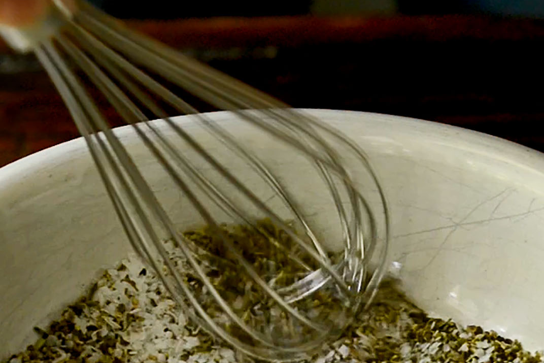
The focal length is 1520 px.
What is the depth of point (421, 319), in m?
0.47
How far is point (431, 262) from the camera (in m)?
0.47
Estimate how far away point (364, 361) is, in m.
0.45
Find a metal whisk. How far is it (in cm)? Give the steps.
Location: (219, 186)
Edge pixels: (47, 19), (354, 315)
Size in the image = sqrt((354 - 47)^2 + (315 - 19)^2) = 426 px
Real size ≈ 13.0 cm
Distance = focal length * real size / size in the image = 1520 * 13.0 / 426 = 46.4 cm
